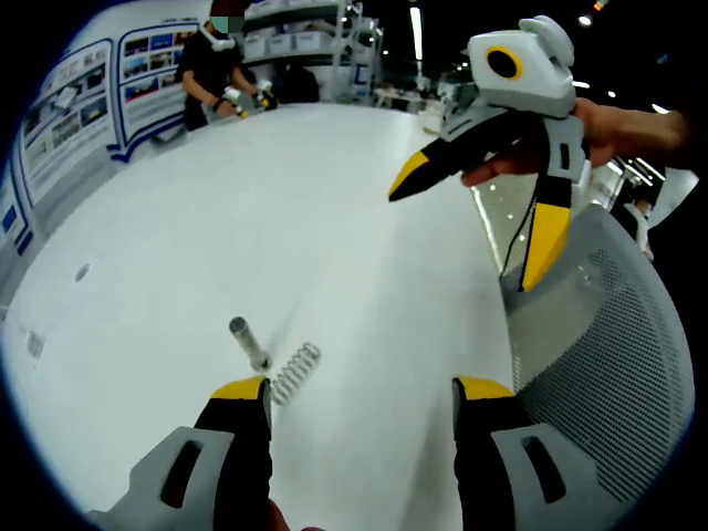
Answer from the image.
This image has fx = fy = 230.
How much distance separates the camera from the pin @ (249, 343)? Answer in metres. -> ~0.129 metres
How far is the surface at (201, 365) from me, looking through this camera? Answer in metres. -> ~0.148 metres
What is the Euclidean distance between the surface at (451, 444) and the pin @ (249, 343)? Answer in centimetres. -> ~15.7 centimetres
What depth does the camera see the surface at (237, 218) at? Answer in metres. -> ~0.284 metres
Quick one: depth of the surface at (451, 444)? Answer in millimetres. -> ~126 millimetres
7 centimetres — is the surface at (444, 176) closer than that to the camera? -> no
